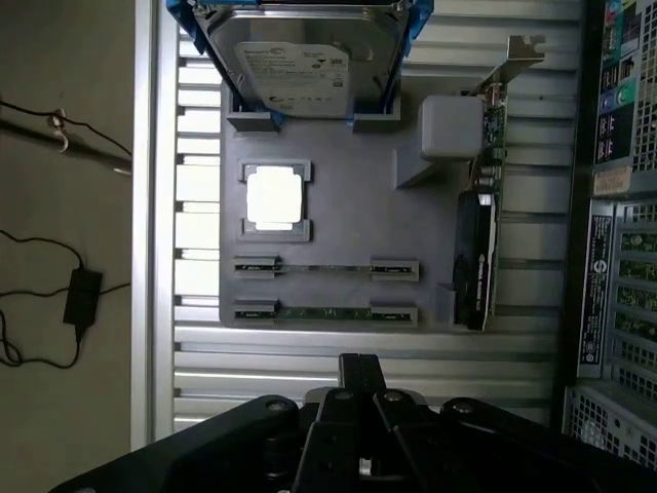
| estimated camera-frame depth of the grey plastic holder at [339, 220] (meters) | 0.328 |
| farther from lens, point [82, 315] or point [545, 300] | point [82, 315] |
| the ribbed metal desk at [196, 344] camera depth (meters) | 0.348 |
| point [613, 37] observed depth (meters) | 0.293 |
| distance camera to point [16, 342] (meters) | 1.216 |
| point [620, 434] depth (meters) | 0.273 |
